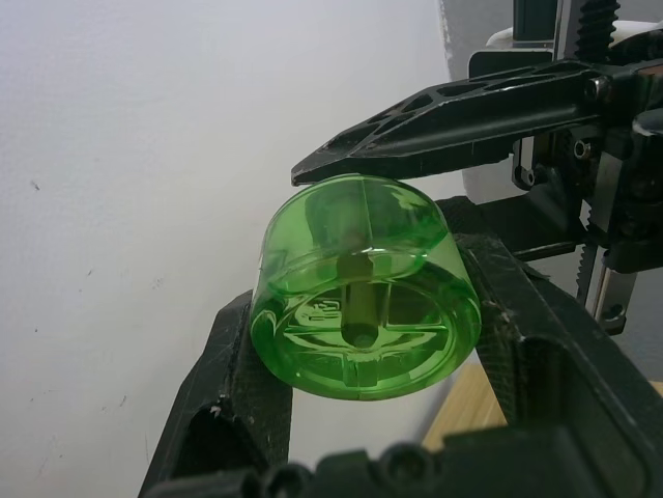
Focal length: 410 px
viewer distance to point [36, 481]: 20.6 centimeters
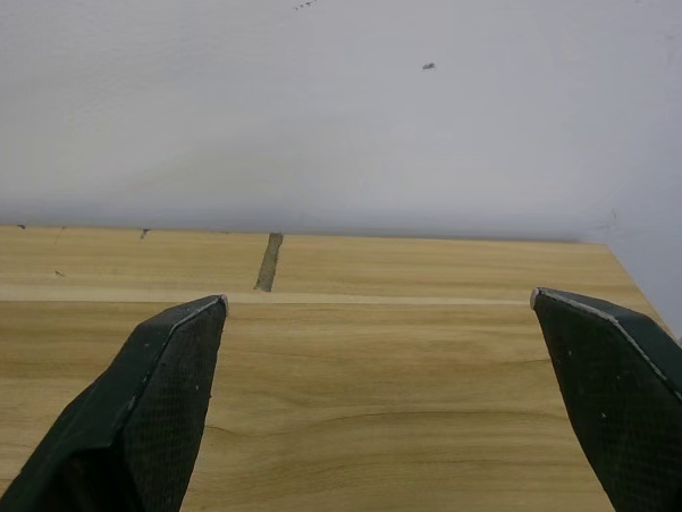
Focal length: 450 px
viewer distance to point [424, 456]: 18.4 centimeters
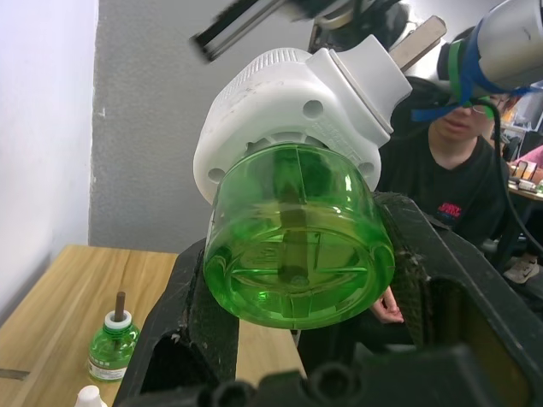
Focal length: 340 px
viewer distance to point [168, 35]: 54.3 centimeters
